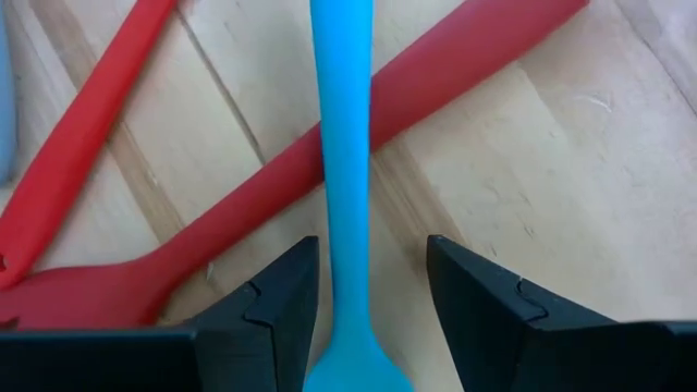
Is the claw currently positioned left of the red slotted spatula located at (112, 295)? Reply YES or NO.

NO.

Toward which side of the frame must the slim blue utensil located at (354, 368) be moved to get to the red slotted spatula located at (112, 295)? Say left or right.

Left.

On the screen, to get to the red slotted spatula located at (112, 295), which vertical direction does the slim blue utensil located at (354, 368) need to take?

Up.

